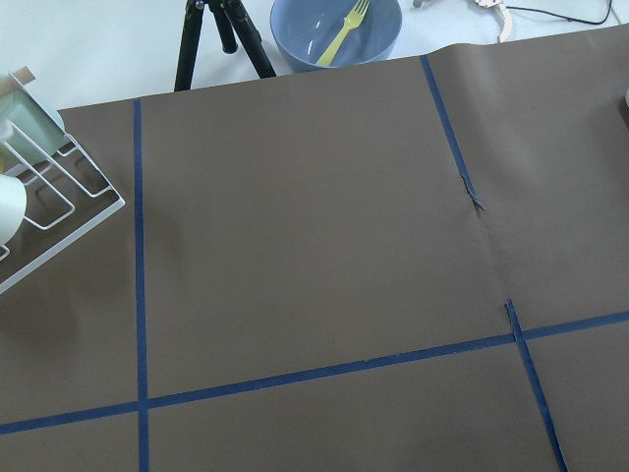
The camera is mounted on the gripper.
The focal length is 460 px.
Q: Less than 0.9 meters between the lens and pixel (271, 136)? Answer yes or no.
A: yes
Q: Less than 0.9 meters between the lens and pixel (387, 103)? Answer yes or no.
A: yes
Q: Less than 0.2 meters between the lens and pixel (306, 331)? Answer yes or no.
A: no
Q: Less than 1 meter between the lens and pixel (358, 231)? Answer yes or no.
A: yes
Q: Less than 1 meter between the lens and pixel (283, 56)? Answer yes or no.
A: yes
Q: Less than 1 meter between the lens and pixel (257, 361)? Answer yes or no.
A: yes
